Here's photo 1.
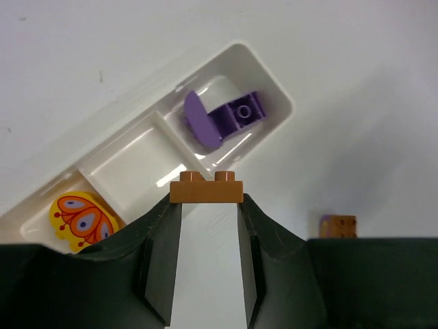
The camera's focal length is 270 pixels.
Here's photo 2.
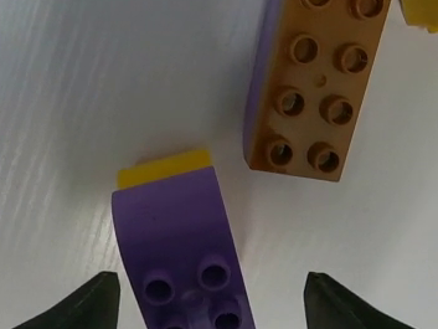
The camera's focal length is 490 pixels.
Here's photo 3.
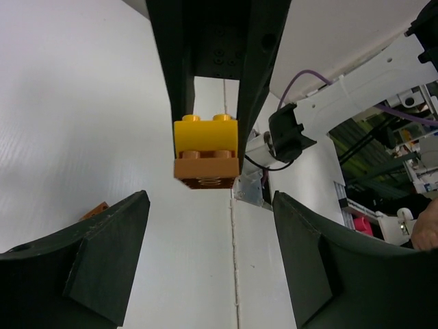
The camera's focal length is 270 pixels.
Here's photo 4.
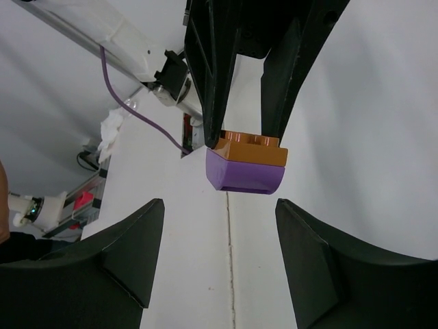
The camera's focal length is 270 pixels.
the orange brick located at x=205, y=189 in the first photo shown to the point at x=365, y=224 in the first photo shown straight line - 31.1 cm
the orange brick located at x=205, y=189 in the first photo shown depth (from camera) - 11.4 cm
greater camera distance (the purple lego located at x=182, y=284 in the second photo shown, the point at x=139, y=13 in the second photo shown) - the point at x=139, y=13 in the second photo shown
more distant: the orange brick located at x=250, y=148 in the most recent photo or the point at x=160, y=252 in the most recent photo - the point at x=160, y=252 in the most recent photo
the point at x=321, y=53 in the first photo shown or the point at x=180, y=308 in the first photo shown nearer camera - the point at x=180, y=308 in the first photo shown
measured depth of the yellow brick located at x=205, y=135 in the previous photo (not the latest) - 13.6 cm
